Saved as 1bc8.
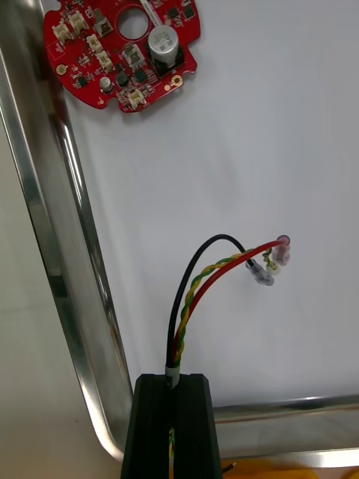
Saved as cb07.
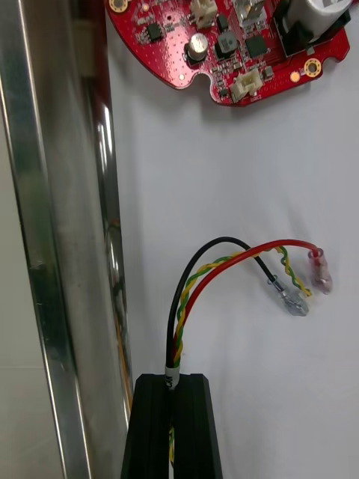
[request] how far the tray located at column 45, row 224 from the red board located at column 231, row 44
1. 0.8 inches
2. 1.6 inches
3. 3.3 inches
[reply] 3
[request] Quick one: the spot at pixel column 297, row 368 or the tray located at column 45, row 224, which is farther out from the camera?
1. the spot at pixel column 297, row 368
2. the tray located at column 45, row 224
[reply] 1
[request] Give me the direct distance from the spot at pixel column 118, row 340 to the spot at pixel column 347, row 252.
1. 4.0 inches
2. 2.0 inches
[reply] 1
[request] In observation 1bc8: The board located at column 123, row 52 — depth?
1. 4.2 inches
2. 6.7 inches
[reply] 2
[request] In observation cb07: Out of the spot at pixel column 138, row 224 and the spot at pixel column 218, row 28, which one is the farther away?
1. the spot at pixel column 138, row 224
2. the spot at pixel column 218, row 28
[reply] 1
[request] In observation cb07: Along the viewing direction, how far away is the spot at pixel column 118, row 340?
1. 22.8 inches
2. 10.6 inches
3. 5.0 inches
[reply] 3
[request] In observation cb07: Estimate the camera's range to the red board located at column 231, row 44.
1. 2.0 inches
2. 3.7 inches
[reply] 2
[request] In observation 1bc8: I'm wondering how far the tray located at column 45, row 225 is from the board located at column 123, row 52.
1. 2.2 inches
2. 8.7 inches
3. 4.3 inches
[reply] 3
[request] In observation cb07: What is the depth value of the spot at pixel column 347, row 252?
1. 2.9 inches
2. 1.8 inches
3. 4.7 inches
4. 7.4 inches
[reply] 3
